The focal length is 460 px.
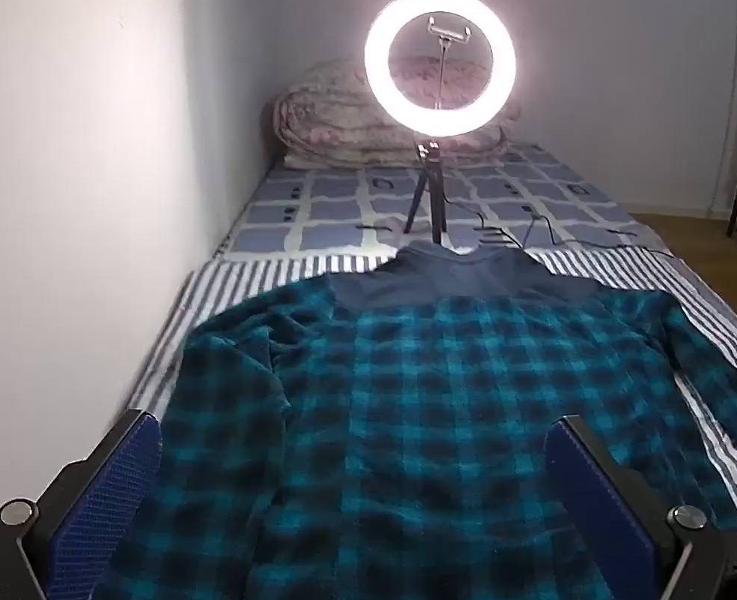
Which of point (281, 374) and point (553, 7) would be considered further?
point (553, 7)

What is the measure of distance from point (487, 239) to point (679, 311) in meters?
0.43

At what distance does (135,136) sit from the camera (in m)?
0.59

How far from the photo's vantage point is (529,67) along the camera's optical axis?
6.172 feet

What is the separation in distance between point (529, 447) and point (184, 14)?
37.10 inches

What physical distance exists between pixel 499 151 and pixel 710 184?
70.62 inches

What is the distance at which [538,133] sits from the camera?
204.9 cm

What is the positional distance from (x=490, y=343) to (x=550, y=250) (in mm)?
379

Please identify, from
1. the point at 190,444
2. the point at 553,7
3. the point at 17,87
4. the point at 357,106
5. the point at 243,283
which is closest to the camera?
the point at 17,87

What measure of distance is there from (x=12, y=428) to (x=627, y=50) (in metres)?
2.63

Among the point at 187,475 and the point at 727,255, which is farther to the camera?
the point at 727,255

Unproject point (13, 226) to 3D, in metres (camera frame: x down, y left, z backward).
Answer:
(-0.070, 0.339, -0.338)

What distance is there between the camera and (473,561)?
34.9cm

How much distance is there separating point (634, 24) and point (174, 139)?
227.4 centimetres

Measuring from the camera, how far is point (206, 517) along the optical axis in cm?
38.8

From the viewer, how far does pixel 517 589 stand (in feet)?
1.05

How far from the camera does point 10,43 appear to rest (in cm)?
29.1

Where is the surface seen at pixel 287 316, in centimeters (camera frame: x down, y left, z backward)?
(2.3, 11.4, -64.4)

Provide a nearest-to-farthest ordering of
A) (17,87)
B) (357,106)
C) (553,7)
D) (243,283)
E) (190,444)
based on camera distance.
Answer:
(17,87) → (190,444) → (243,283) → (357,106) → (553,7)

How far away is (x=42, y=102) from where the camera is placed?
362 millimetres

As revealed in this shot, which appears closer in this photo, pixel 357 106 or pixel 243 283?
pixel 243 283

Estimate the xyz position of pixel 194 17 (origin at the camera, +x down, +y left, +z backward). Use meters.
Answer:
(-0.593, 0.360, -0.780)

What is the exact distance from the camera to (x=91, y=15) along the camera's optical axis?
1.403ft
